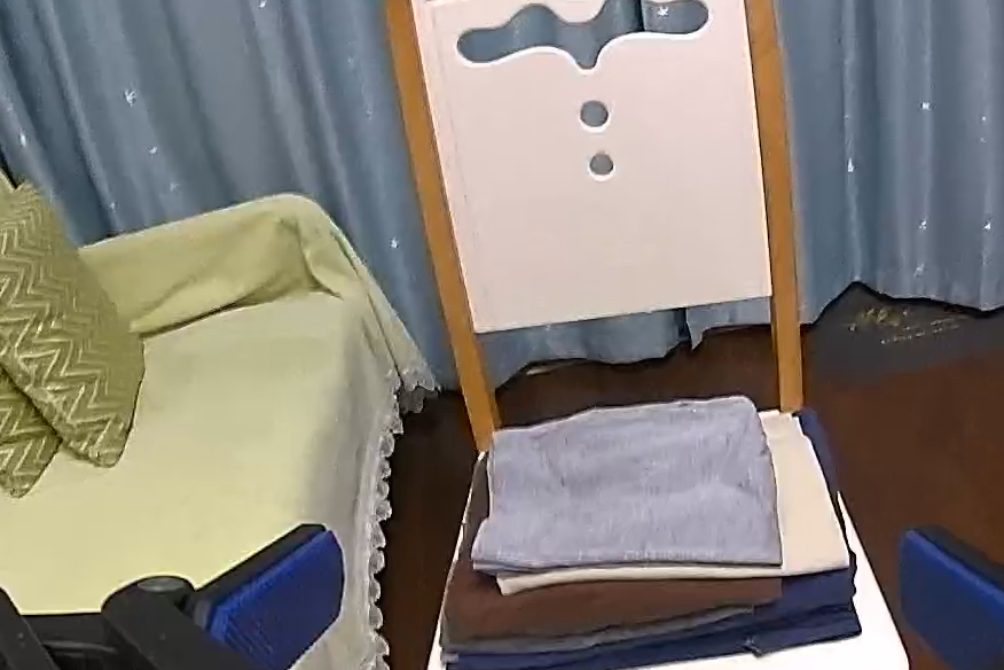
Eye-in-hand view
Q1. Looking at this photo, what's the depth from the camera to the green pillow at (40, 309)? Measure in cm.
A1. Approximately 99.1 cm

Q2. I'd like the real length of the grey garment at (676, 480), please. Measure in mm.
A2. Approximately 229 mm

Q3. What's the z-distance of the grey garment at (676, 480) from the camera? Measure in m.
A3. Approximately 0.679 m

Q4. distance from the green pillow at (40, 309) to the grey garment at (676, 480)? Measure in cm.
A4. Approximately 91.4 cm

